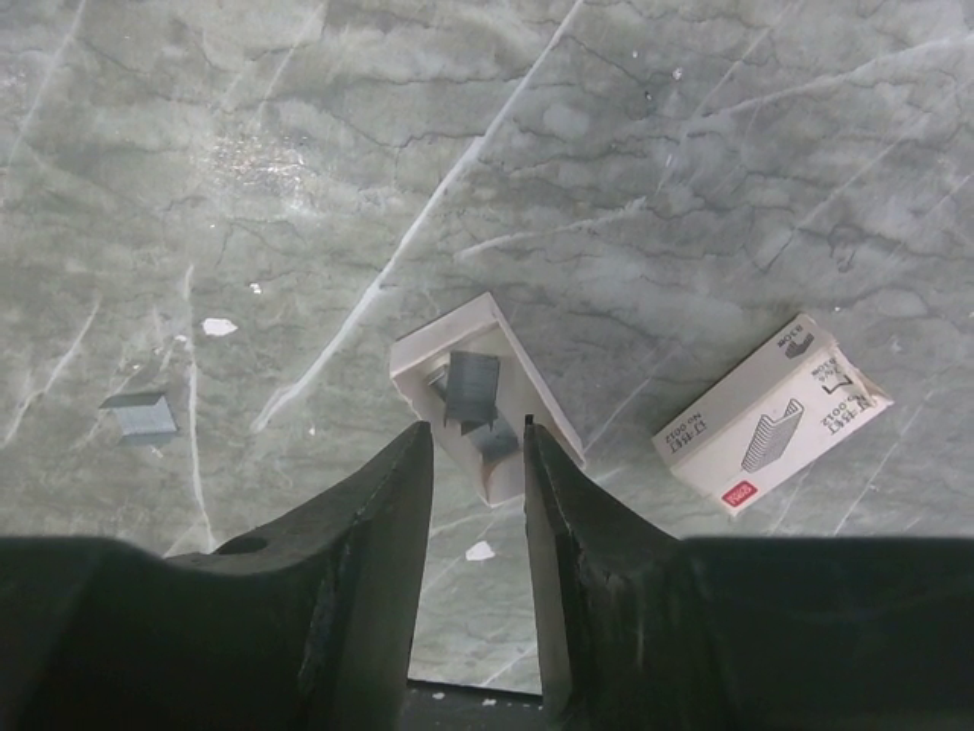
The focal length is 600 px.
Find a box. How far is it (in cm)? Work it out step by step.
Pixel: (796, 396)
Edges: (692, 486), (847, 358)
Size in pixels = √((847 - 692)² + (486 - 358)²) = 201 px
Physical size ≈ 5.1 cm
Distance = focal length · physical size / size in pixels = 600 · 5.1 / 201 = 15.2 cm
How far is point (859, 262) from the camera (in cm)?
15.2
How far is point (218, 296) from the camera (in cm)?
14.7
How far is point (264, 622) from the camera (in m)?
0.049
